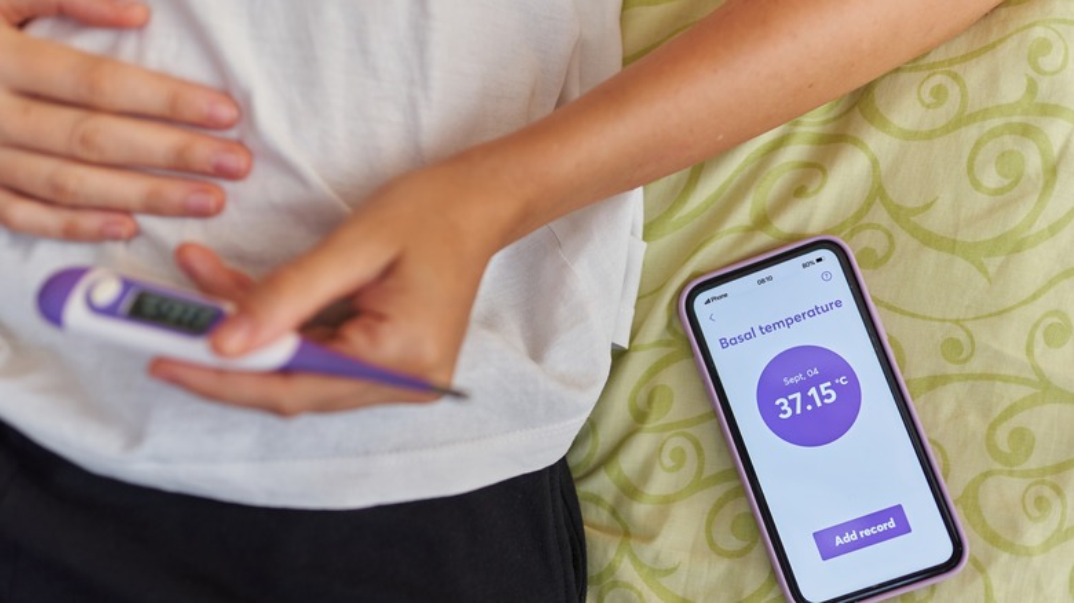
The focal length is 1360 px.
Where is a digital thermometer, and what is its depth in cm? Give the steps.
Position in the image: (186, 328)
Edge pixels: (41, 291), (463, 394)
Span in pixels = sqrt((463 - 41)^2 + (394 - 291)^2) = 434 px
Real span: about 12.8 cm
Depth = focal length * real span / span in pixels = 1360 * 12.8 / 434 = 40.1 cm
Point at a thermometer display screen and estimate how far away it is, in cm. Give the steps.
Position in the image: (174, 313)
Edge pixels: (131, 304), (216, 320)
Span in pixels = sqrt((216 - 131)^2 + (320 - 304)^2) = 86 px
Real span: about 2.6 cm
Depth = focal length * real span / span in pixels = 1360 * 2.6 / 86 = 41.1 cm
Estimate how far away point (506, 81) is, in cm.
53.1
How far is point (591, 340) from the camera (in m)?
0.543
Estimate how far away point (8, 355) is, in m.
0.487
